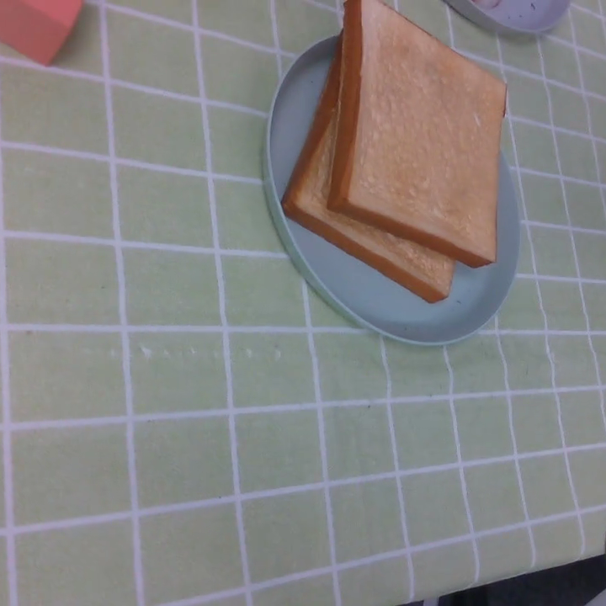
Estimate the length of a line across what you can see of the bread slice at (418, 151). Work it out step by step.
Real size ≈ 11.8 cm
Edge pixels: (411, 240), (428, 33)
Apparent size = sqrt((428 - 411)^2 + (240 - 33)^2) = 208 px
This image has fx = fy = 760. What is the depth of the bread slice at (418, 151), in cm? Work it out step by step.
Distance = focal length * real size / apparent size = 760 * 11.8 / 208 = 43.1 cm
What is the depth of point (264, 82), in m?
0.415
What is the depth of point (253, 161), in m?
0.399
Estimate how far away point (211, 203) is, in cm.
37.7
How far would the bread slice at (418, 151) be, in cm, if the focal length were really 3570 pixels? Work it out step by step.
Distance = focal length * real size / apparent size = 3570 * 11.8 / 208 = 202.5 cm
